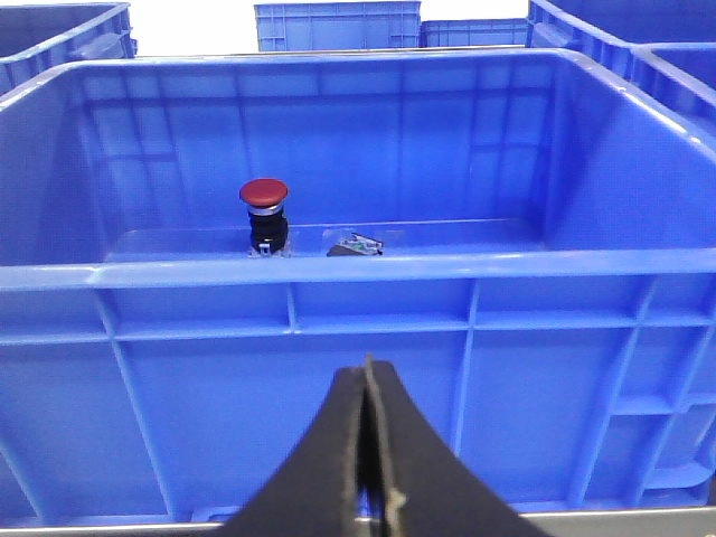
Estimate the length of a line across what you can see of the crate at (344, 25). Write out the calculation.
Real size ≈ 43.2 cm
Opposite edges: (258, 28), (419, 24)
Size in pixels = √((419 − 258)² + (28 − 24)²) = 161 px
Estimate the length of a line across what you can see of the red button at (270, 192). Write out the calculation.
Real size ≈ 3.8 cm
Opposite edges: (239, 192), (288, 192)
Size in pixels = 288 − 239 = 49 px
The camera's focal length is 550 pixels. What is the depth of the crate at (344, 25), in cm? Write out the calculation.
Depth = focal length × real size / size in pixels = 550 × 43.2 / 161 = 147.6 cm
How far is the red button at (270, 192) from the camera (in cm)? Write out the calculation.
Depth = focal length × real size / size in pixels = 550 × 3.8 / 49 = 42.7 cm
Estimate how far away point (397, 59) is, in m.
0.46
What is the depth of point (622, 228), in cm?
36.3
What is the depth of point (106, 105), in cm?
47.3
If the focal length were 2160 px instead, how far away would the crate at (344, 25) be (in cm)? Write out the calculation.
Depth = focal length × real size / size in pixels = 2160 × 43.2 / 161 = 579.6 cm
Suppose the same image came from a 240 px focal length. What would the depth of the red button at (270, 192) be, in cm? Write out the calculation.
Depth = focal length × real size / size in pixels = 240 × 3.8 / 49 = 18.6 cm
